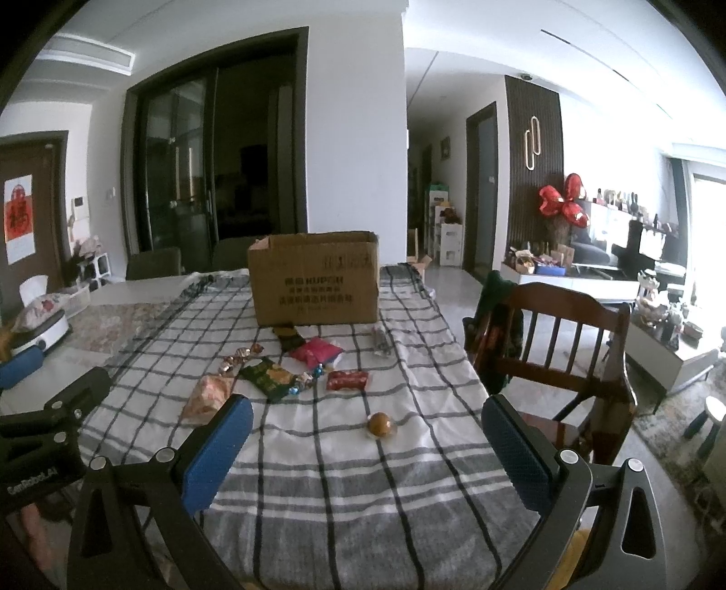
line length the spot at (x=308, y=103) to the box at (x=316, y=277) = 1432 millimeters.
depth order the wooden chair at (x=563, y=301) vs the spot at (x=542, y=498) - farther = The wooden chair at (x=563, y=301).
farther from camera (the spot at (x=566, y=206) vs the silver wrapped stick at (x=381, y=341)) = The spot at (x=566, y=206).
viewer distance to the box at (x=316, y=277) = 468 millimeters.
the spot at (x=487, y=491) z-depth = 196 millimeters.
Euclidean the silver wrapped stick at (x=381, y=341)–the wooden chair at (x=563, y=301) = 404 millimeters.
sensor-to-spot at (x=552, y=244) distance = 2243 millimeters.
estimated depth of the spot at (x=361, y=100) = 1283 millimeters.
